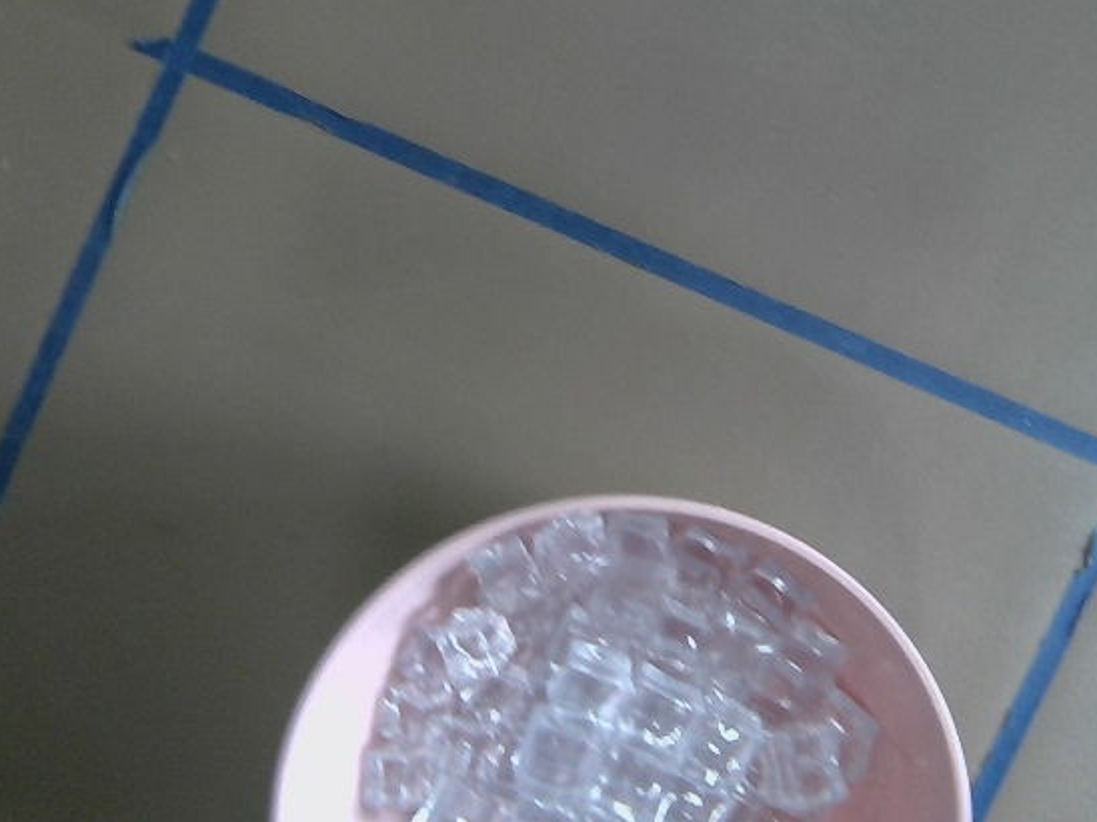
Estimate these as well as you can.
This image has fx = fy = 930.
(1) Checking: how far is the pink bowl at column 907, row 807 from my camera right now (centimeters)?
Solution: 29.7 cm
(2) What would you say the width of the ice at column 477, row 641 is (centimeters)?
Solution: 2.6 cm
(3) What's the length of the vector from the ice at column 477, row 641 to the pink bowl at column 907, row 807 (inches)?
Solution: 5.9 in
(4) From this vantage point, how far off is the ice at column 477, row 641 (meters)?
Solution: 0.315 m
